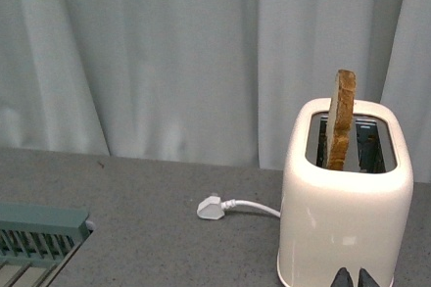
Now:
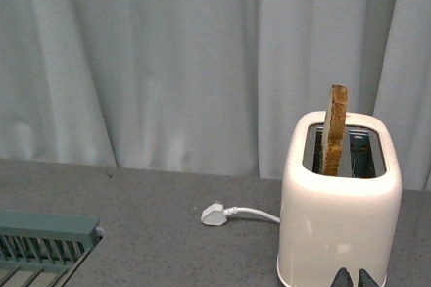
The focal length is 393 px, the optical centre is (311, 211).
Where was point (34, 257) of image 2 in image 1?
[22, 250]
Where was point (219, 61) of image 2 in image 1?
[217, 44]
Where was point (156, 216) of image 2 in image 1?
[150, 209]
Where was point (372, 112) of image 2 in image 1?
[380, 100]
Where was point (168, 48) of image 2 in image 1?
[163, 29]
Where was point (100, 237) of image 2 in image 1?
[90, 231]
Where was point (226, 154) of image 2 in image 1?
[225, 143]
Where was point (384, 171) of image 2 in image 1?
[394, 165]
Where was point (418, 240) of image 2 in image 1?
[427, 237]
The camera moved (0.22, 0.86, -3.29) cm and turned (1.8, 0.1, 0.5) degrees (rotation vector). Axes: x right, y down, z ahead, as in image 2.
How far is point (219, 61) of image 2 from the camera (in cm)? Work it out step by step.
Match in image 1: (217, 44)
Lens distortion: small
Corrected for the turn = (217, 44) rotated by (-1.8, -0.1, -0.5) degrees = (216, 59)
Shift in x = 216 - 219 = -3 px, too small to triangulate
Depth by eye ≈ 62.2 cm
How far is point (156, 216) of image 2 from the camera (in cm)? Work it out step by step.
Match in image 1: (150, 209)
Lens distortion: small
Corrected for the turn = (150, 209) rotated by (-1.8, -0.1, -0.5) degrees = (149, 223)
Shift in x = 149 - 156 = -7 px, too small to triangulate
Depth by eye ≈ 61.0 cm
